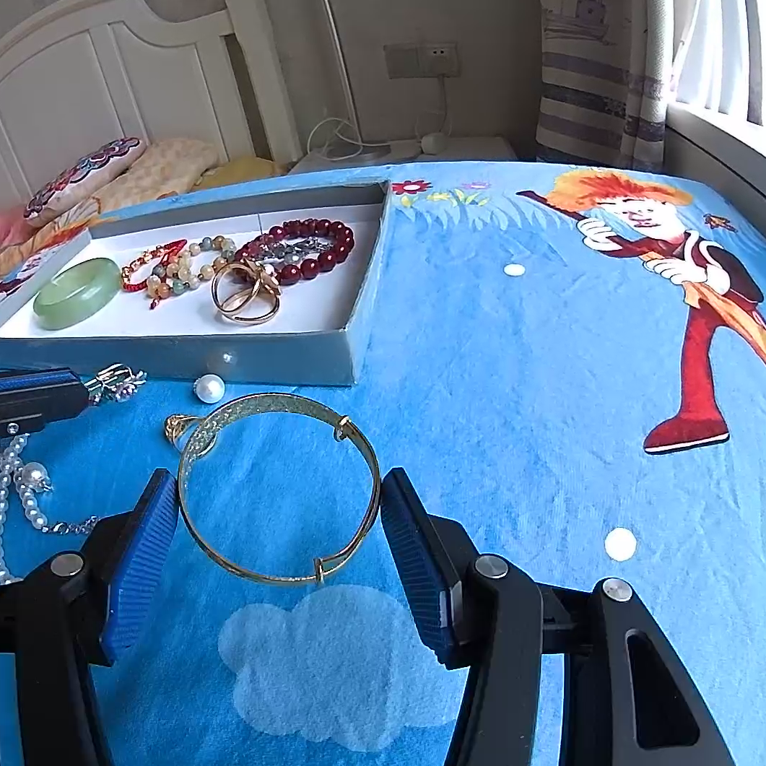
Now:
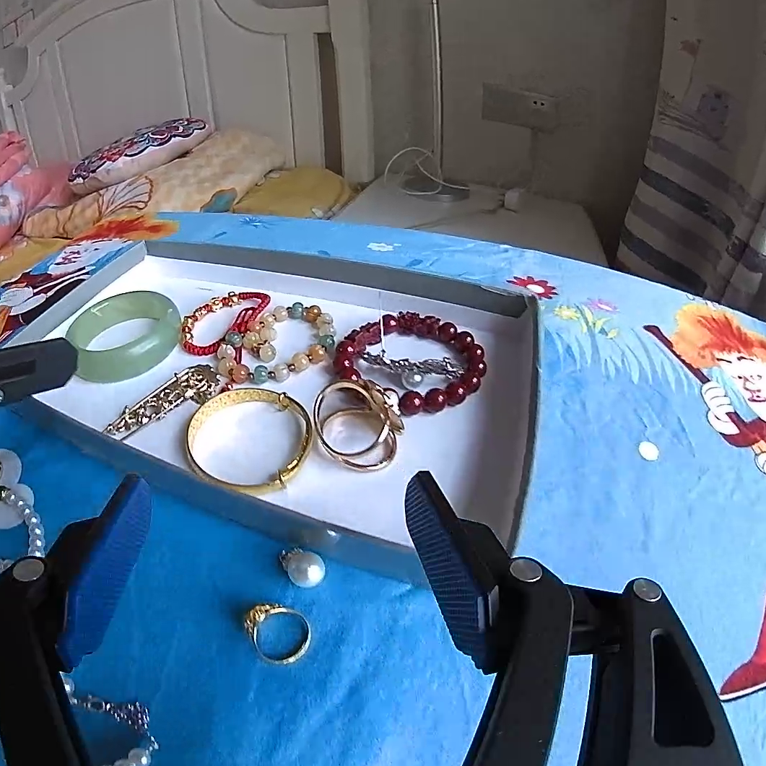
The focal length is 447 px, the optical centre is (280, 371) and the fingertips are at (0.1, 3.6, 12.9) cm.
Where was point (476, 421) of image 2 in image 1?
[344, 276]
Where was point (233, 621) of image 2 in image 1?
[161, 439]
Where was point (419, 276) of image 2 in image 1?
[296, 193]
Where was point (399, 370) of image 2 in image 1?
[279, 255]
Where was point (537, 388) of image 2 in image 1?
[378, 234]
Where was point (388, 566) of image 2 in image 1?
[277, 375]
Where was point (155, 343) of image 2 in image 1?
[100, 288]
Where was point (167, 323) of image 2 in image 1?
[108, 273]
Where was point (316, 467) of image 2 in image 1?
[218, 328]
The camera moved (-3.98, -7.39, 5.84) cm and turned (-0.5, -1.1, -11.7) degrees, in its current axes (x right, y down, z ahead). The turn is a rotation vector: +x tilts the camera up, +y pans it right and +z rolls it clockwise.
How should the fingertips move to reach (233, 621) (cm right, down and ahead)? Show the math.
Match in image 1: (161, 439)
Lens distortion: too large to triangulate
Depth ~ 14.6 cm
Right of the camera ~ -1.7 cm
Down from the camera ~ 9.2 cm
From the fingertips = (right, down, depth) - fingertips = (-1.7, 9.2, 14.6) - (0.1, 3.6, 12.9) = (-1.8, 5.6, 1.7) cm
If I closed now, would that point be between the fingertips? no
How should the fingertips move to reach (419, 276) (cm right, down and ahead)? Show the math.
Match in image 1: (296, 193)
Lens distortion: too large to triangulate
Depth ~ 25.4 cm
Right of the camera ~ 8.3 cm
Down from the camera ~ -5.7 cm
From the fingertips = (right, down, depth) - fingertips = (8.3, -5.7, 25.4) - (0.1, 3.6, 12.9) = (8.2, -9.3, 12.5) cm
If I closed now, would that point be between the fingertips? no
